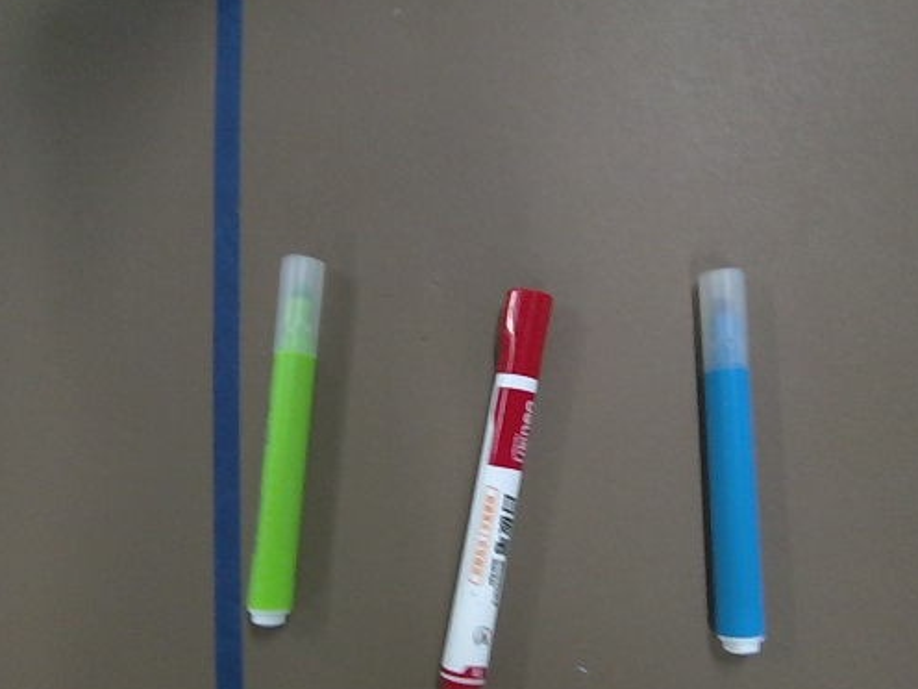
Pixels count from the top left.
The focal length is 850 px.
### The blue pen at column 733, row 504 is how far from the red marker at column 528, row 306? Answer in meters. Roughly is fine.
0.10 metres

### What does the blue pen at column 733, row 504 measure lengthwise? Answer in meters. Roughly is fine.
0.13 metres

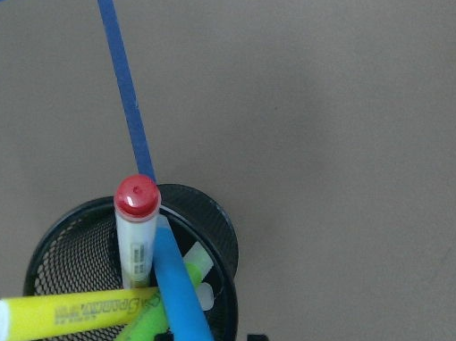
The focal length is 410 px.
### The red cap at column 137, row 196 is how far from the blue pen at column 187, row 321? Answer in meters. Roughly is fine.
0.06 metres

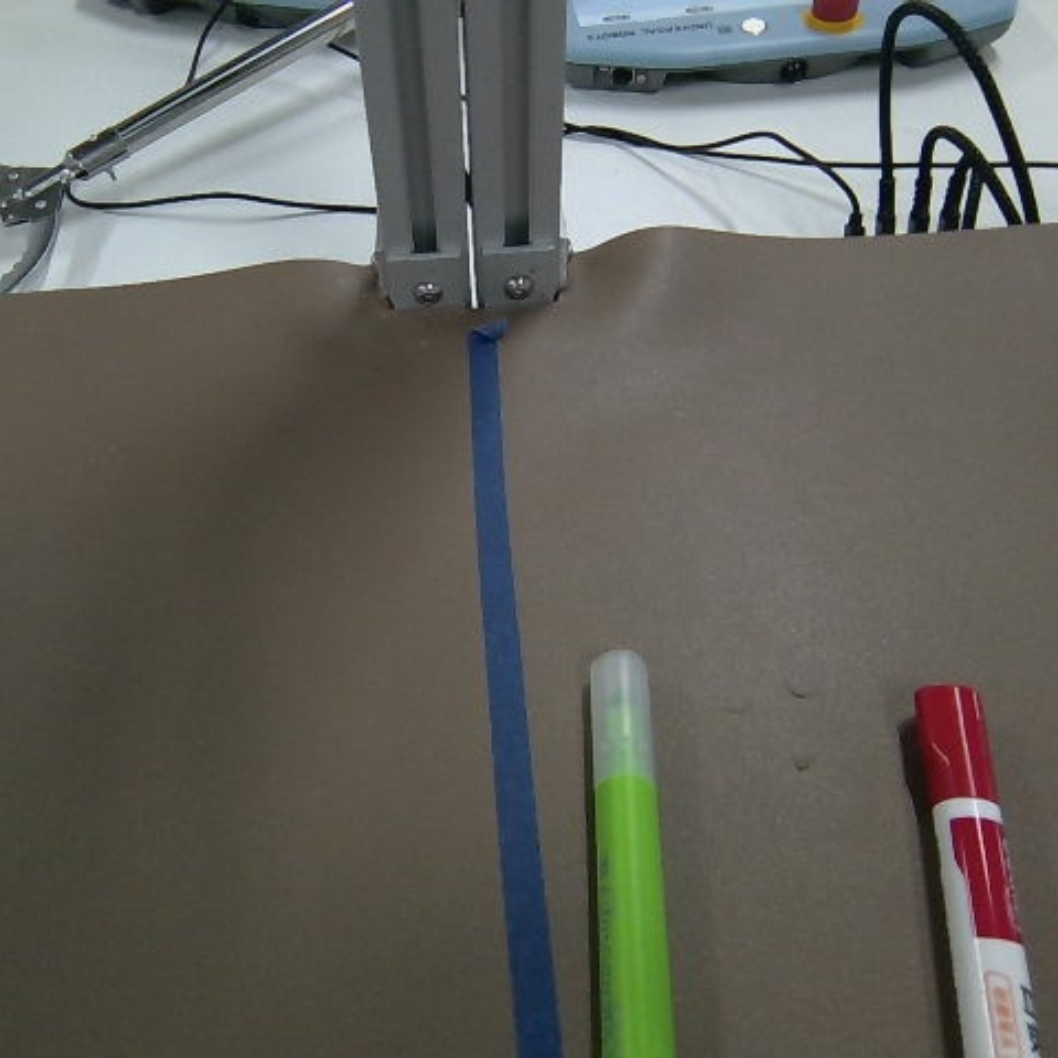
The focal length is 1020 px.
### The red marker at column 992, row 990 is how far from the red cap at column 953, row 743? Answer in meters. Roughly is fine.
0.06 metres

